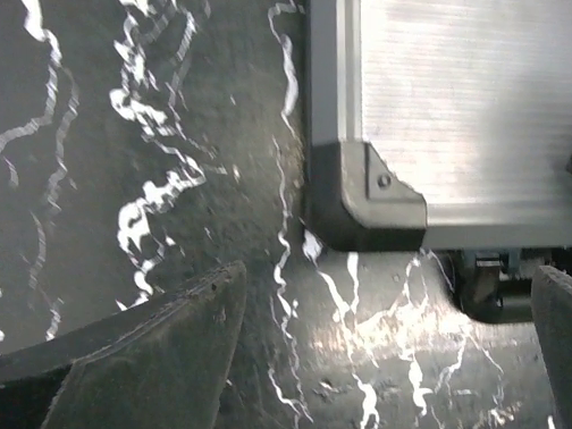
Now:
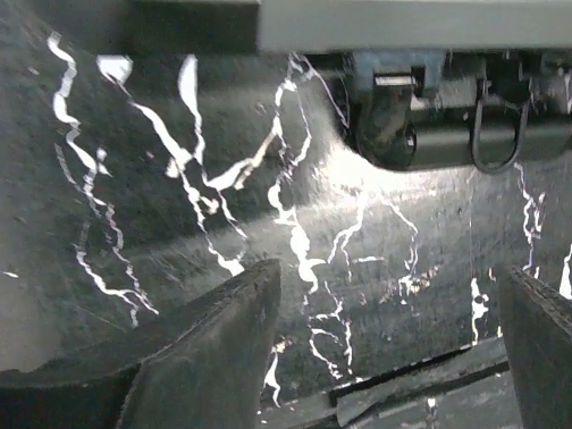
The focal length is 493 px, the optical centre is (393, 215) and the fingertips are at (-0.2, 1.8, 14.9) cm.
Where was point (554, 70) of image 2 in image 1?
out of view
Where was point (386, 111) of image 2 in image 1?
[482, 282]
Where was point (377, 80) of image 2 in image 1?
[477, 262]
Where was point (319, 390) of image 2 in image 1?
out of view
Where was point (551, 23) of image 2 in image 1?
out of view
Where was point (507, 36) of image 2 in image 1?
[558, 241]
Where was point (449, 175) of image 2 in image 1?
[527, 329]
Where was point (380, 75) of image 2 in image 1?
[480, 259]
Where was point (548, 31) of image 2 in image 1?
out of view
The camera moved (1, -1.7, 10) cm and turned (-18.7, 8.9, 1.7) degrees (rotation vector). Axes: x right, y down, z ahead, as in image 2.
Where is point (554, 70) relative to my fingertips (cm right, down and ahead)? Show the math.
In image 1: out of view, so can't triangulate
Depth ~ 19.4 cm
Right of the camera = (x - centre x) * depth / focal length = (554 - 393) * 19.4 / 493 = 6.3 cm
Down from the camera = (y - centre y) * depth / focal length = (70 - 215) * 19.4 / 493 = -5.7 cm
Offset = (right, down, depth) - fingertips = (6.3, -5.7, 19.4) - (-0.2, 1.8, 14.9) = (6.5, -7.5, 4.5) cm
Would closing now pinch that exact spot? no
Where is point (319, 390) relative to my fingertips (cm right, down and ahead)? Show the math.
In image 1: out of view, so can't triangulate
Depth ~ 27.0 cm
Right of the camera = (x - centre x) * depth / focal length = (319 - 393) * 27.0 / 493 = -4.1 cm
Down from the camera = (y - centre y) * depth / focal length = (390 - 215) * 27.0 / 493 = 9.6 cm
Offset = (right, down, depth) - fingertips = (-4.1, 9.6, 27.0) - (-0.2, 1.8, 14.9) = (-3.9, 7.8, 12.1) cm
Would closing now pinch that exact spot? no
